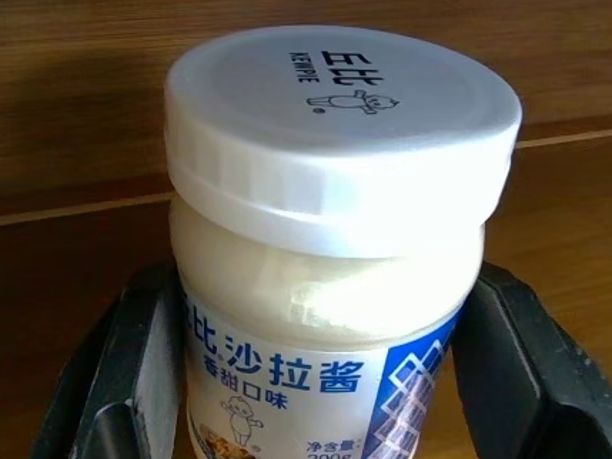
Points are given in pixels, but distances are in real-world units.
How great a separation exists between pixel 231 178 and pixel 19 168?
160mm

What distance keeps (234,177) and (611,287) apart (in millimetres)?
161

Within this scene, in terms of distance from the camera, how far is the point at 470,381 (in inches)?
3.66

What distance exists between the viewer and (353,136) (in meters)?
0.066

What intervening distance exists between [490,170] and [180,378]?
6.3cm

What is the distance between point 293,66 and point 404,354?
0.150ft

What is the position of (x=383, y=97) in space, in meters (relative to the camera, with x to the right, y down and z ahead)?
(0.010, -0.018, 0.077)

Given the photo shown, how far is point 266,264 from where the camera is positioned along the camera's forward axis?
0.070 m

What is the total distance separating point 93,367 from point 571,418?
6.1cm

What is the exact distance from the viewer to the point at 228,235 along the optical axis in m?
0.071

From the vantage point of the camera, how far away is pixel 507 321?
0.080 meters

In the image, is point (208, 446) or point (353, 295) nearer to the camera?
point (353, 295)

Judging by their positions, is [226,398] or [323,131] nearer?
[323,131]

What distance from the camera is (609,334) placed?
0.166 meters

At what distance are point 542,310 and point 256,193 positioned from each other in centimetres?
4.7

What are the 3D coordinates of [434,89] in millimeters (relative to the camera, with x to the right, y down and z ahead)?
(18, -20, 82)

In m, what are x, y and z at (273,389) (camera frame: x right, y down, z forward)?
(-0.005, 0.023, 0.081)

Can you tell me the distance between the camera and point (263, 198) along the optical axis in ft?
0.210

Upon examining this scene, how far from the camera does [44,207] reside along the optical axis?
19.1 cm

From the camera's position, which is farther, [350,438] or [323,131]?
[350,438]

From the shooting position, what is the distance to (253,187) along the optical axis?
0.064m
